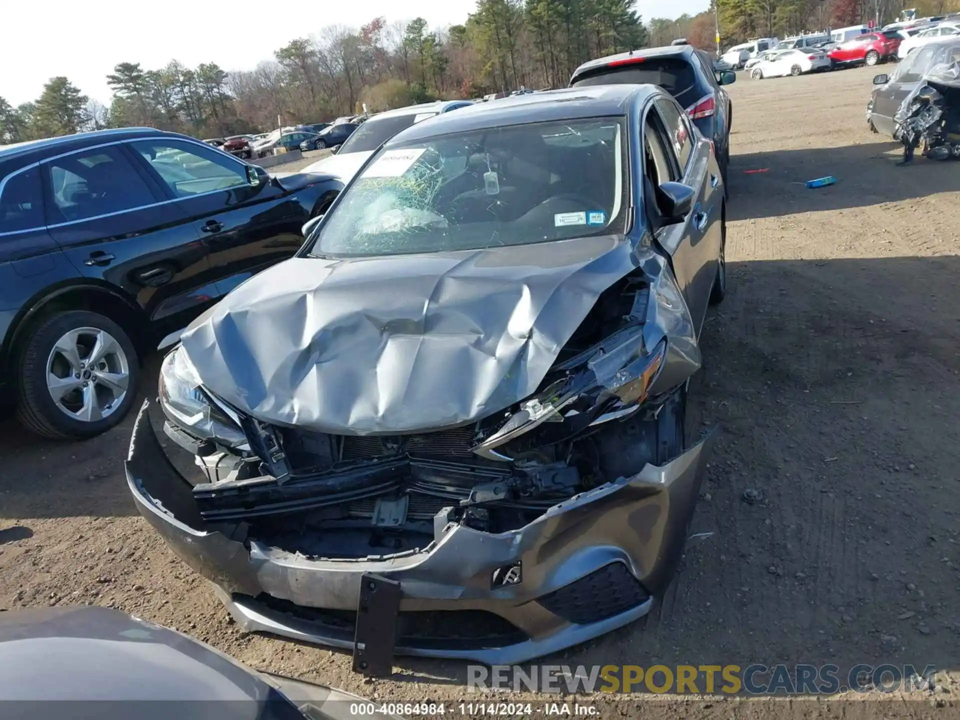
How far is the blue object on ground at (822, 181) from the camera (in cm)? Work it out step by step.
Opposite edges: (805, 186), (836, 179)
Actual size: about 40.7 cm
Size in pixels = sqrt((836 - 805)^2 + (186 - 179)^2) = 32 px
Focal length: about 750 px
Depth = focal length * actual size / size in pixels = 750 * 40.7 / 32 = 953.9 cm
